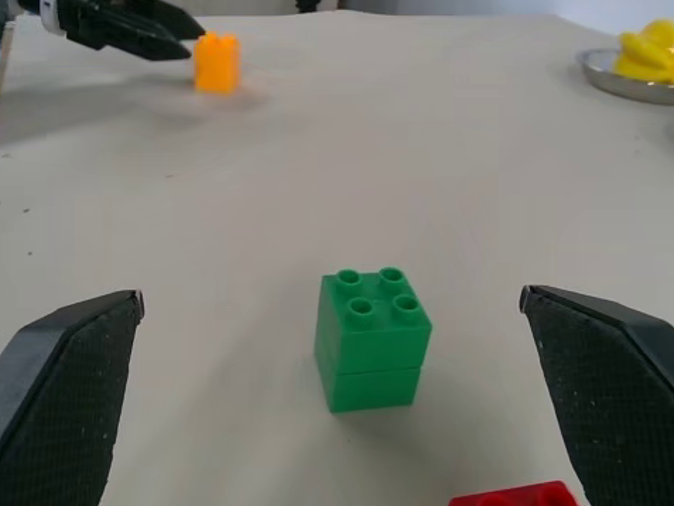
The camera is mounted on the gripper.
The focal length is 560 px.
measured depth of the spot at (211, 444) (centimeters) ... 18.9
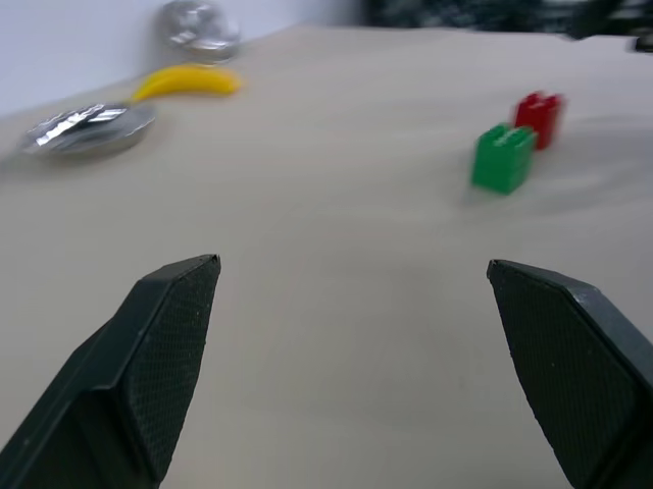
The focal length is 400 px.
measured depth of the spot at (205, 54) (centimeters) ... 73.6
